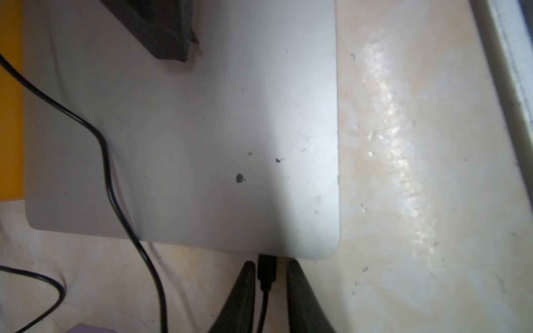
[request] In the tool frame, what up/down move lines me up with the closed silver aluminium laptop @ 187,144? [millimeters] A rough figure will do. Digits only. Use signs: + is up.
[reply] 53
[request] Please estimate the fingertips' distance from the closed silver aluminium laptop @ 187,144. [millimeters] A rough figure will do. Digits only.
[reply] 73
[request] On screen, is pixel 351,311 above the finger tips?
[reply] no
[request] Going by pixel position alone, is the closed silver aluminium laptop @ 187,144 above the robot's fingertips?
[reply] yes
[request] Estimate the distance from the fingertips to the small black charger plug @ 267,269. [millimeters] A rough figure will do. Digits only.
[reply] 2
